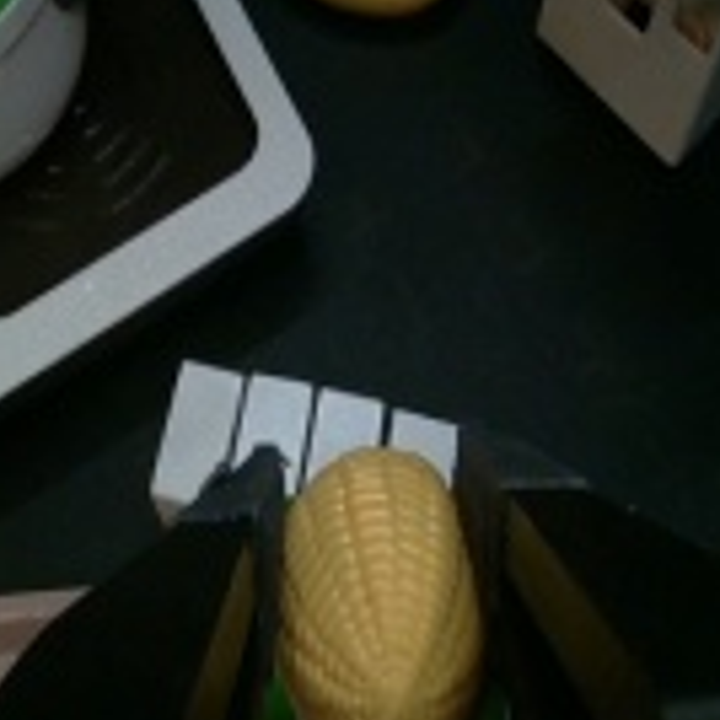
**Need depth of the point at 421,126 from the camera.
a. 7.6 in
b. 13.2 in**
b

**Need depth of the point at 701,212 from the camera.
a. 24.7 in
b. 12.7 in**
b

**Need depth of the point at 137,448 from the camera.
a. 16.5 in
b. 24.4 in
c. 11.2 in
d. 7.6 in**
c

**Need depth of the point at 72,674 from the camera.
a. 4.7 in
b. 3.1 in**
b

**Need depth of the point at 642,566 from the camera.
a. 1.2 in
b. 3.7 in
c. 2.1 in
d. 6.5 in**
b

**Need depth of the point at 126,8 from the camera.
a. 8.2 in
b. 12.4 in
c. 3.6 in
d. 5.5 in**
b

